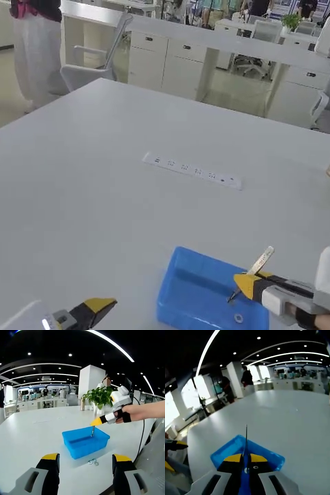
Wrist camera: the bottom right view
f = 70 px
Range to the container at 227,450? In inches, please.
~7.9 in
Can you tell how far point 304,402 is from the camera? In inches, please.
~16.5 in
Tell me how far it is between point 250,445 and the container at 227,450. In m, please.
~0.076 m
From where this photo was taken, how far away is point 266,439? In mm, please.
~249 mm
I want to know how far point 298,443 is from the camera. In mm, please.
~183 mm
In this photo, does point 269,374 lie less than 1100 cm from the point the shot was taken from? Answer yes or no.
Yes
